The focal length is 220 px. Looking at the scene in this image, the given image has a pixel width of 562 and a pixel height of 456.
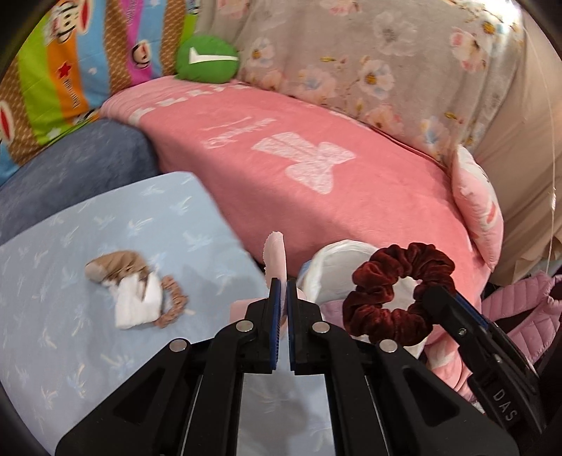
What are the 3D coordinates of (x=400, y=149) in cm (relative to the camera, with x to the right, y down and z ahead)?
(47.9, -33.4, 76.8)

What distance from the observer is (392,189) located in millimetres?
525

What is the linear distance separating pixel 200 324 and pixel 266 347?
0.734ft

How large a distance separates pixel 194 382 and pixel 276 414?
217 millimetres

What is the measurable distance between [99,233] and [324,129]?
709 millimetres

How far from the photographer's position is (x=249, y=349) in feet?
0.23

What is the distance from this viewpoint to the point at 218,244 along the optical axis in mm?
344

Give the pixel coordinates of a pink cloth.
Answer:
(276,256)

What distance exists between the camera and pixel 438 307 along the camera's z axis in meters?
0.10

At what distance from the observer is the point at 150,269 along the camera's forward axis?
28.0 cm

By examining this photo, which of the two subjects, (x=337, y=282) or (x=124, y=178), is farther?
(x=124, y=178)

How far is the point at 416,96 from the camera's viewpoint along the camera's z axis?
2.102 ft

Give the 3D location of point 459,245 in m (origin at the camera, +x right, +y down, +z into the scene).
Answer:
(0.477, 0.044, 0.453)

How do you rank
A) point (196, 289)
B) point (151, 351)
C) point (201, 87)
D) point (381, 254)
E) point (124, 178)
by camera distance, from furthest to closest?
1. point (201, 87)
2. point (124, 178)
3. point (196, 289)
4. point (151, 351)
5. point (381, 254)

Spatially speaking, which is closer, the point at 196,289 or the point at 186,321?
the point at 186,321

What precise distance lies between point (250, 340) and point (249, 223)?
0.44 meters

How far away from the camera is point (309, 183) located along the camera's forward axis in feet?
1.44

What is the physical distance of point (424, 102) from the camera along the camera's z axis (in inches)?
25.13
